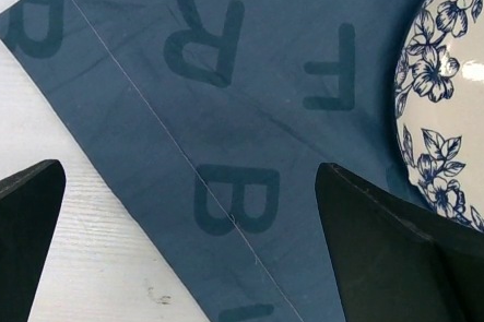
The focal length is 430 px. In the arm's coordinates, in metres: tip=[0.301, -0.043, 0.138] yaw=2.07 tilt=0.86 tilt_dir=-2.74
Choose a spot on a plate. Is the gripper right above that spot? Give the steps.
Plate: at (477, 66)
Where the gripper would land: (177, 143)
Error right in the image ≈ 0.196 m
Error up in the image ≈ 0.049 m
Image right, in the arm's axes = (cos(yaw), sin(yaw)) = (cos(2.07), sin(2.07)) = (-0.479, 0.878)
Image up, in the arm's axes = (-sin(yaw), cos(yaw)) = (-0.878, -0.479)
Move = error right × image right + error up × image up = 0.196 × (-0.479, 0.878) + 0.049 × (-0.878, -0.479) = (-0.137, 0.149) m
Goal = tip + move = (0.301, -0.043) + (-0.137, 0.149) = (0.164, 0.106) m
Length of the move = √((-0.137)² + 0.149²) = 0.202 m
Lined up (within 0.02 m)? 0.202 ≥ 0.02, so no
